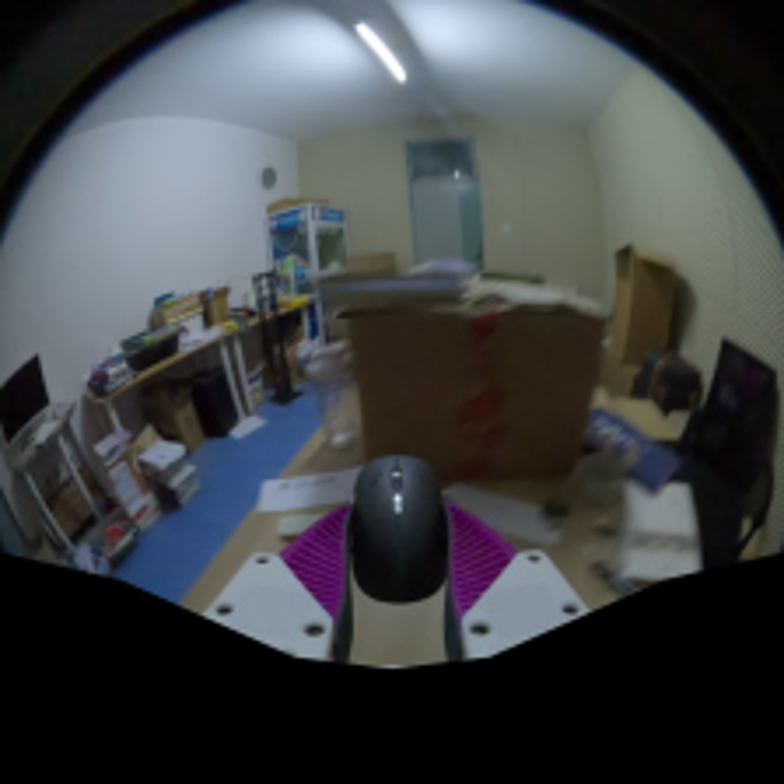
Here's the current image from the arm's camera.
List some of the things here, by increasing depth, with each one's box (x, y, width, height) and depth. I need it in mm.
- white paper sheet: [444, 483, 116, 63]; 439 mm
- brown cardboard box: [350, 308, 256, 175]; 448 mm
- white paper sheet: [256, 469, 104, 42]; 541 mm
- clear plastic bottle: [304, 343, 56, 105]; 582 mm
- brown cardboard box: [140, 378, 63, 77]; 1694 mm
- brown cardboard box: [598, 350, 42, 46]; 1726 mm
- black computer tower: [192, 368, 46, 70]; 1918 mm
- brown cardboard box: [150, 294, 53, 35]; 1932 mm
- brown cardboard box: [200, 287, 31, 39]; 2147 mm
- white paper sheet: [231, 416, 35, 22]; 2197 mm
- brown cardboard box: [346, 252, 53, 24]; 3138 mm

